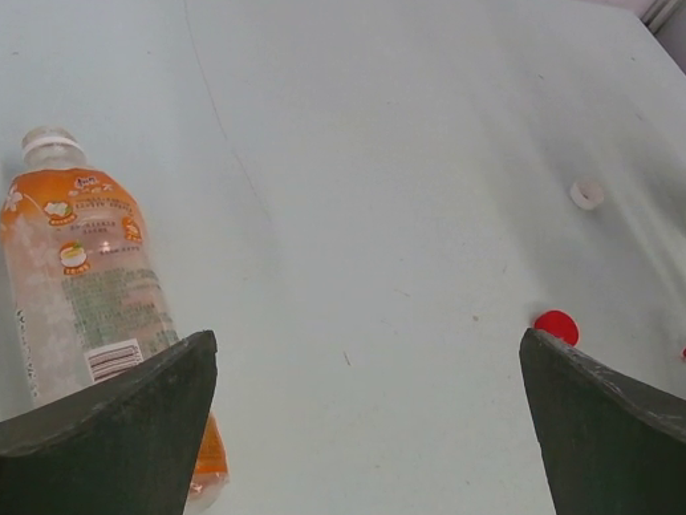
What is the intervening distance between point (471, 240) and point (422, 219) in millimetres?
43

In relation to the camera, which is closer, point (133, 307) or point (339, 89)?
point (133, 307)

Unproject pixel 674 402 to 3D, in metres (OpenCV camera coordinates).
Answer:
(0.061, 0.026, 0.089)

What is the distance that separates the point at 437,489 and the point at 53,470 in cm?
25.3

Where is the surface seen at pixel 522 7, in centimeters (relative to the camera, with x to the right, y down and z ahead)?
(23.1, -32.2, 66.7)

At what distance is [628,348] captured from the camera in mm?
393

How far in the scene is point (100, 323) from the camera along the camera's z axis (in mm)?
232

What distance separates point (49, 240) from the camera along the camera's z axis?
0.808 feet

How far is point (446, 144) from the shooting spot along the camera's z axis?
46.4cm

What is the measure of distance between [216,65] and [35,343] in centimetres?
28.0

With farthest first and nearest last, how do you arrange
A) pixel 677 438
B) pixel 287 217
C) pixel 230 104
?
pixel 230 104
pixel 287 217
pixel 677 438

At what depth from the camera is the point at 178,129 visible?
1.253 ft

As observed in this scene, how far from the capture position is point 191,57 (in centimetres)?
42.8

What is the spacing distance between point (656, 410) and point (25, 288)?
0.823 feet

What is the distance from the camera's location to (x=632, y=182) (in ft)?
1.72

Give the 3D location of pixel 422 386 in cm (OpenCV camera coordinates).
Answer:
(5.1, 8.2, 32.2)

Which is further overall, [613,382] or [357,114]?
[357,114]

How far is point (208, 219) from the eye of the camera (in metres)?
0.35

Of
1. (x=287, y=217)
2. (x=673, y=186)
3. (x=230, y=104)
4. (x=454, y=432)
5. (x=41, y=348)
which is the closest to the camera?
(x=41, y=348)

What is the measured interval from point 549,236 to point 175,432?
0.39 meters

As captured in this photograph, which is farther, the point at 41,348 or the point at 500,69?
the point at 500,69

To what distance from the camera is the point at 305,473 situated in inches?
10.75

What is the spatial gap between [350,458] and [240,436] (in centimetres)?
6.2
